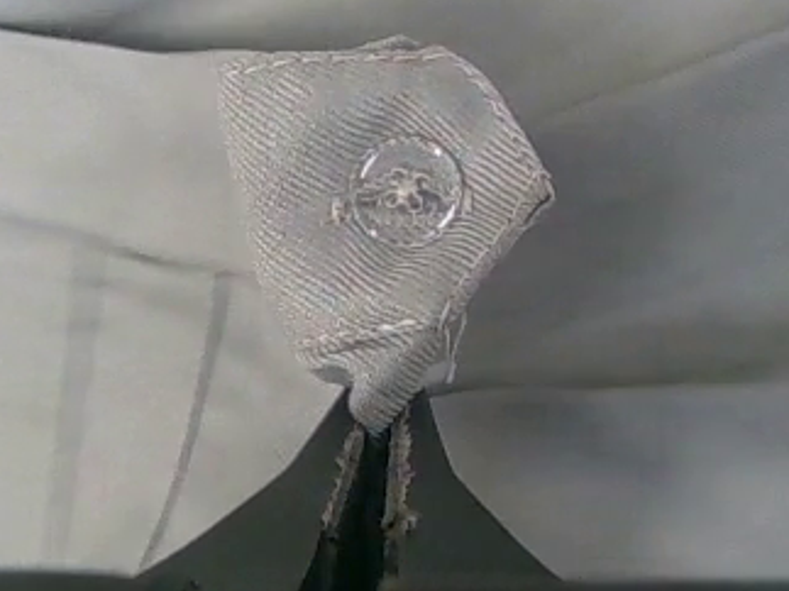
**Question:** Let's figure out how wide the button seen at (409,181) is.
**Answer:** about 0.014 m

